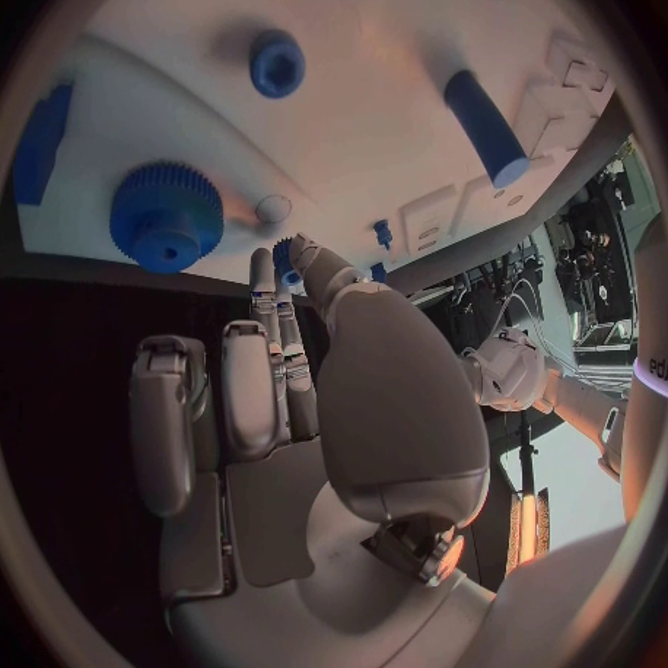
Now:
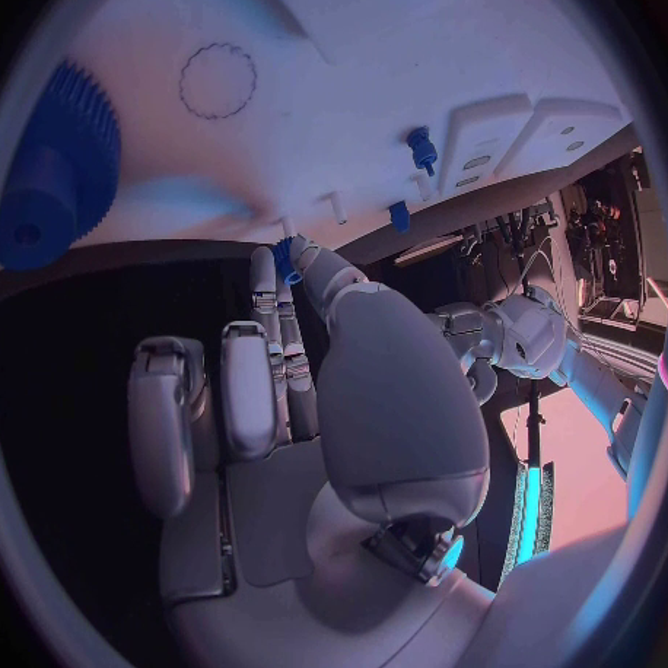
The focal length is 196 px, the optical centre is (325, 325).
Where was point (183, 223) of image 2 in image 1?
[232, 271]
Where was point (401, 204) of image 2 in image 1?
[380, 265]
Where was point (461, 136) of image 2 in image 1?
[408, 222]
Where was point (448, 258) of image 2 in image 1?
[443, 309]
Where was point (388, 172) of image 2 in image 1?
[364, 246]
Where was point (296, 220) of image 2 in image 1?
hidden
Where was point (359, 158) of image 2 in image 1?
[343, 240]
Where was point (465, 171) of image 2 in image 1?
[421, 240]
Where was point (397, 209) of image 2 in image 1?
[376, 269]
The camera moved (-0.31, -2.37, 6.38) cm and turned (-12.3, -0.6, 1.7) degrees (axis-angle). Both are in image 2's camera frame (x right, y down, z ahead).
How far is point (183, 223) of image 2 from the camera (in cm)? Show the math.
Same point in image 1: (232, 271)
Lens distortion: too large to triangulate
Depth by eye ~ 8.8 cm
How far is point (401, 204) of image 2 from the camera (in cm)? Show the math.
Same point in image 1: (380, 265)
Lens distortion: too large to triangulate
Depth by eye ~ 17.9 cm
